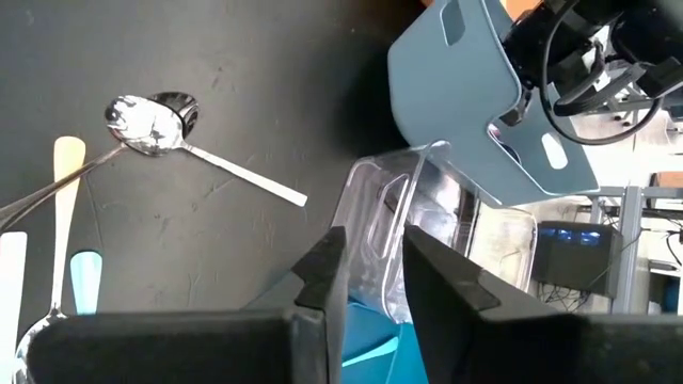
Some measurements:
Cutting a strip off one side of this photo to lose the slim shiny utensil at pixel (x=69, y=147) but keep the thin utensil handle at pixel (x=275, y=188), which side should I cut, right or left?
Left.
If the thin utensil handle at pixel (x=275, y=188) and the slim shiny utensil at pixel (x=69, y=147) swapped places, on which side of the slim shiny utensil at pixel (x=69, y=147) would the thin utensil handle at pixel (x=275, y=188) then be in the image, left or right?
Left.
